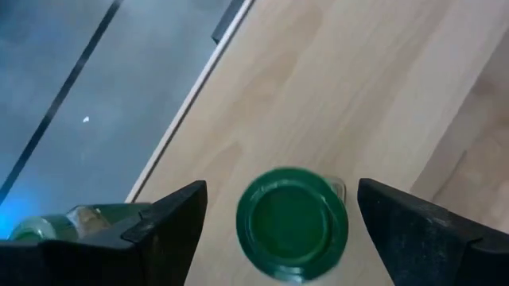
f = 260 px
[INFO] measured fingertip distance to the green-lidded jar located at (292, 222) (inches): 0.6
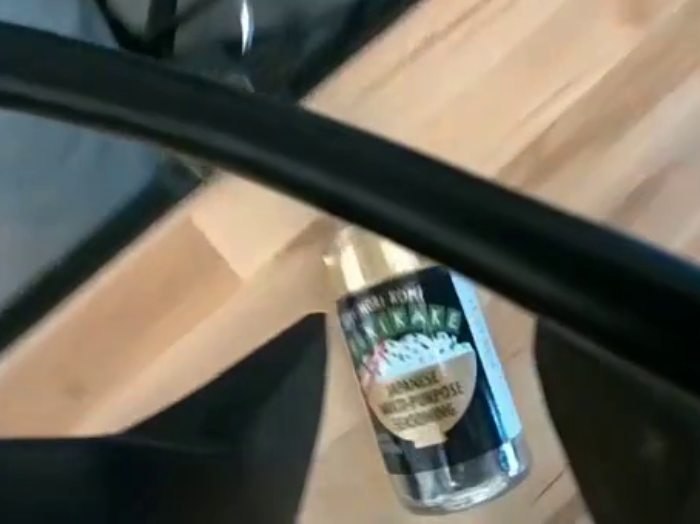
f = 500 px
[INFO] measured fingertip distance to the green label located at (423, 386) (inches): 3.1
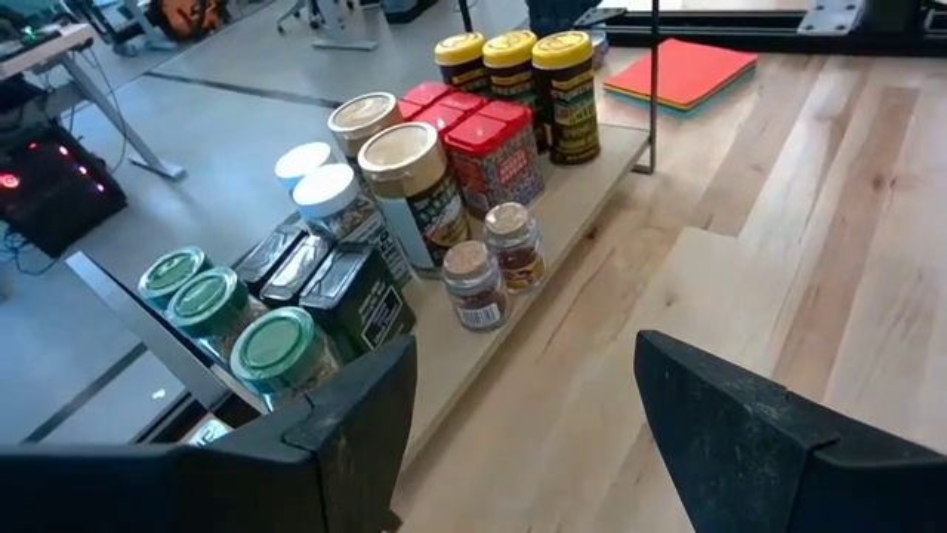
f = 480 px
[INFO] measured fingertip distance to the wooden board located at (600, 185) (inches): 13.4
